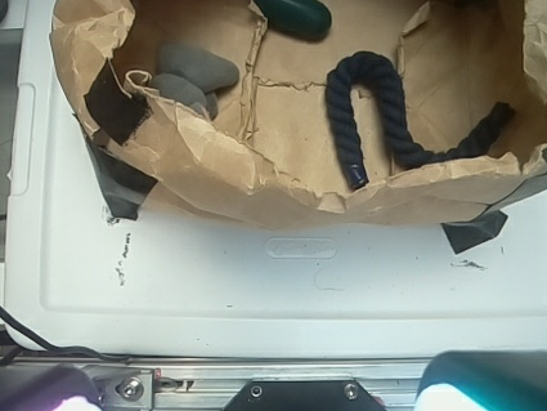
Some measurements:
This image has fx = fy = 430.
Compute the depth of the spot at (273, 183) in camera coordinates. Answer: 16.4 centimetres
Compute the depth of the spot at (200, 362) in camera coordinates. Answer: 27.5 centimetres
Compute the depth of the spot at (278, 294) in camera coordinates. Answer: 28.6 centimetres
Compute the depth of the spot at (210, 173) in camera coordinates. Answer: 17.4 centimetres
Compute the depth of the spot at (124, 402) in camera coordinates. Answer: 26.3 centimetres
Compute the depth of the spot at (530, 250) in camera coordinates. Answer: 30.0 centimetres
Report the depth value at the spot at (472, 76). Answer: 31.3 centimetres
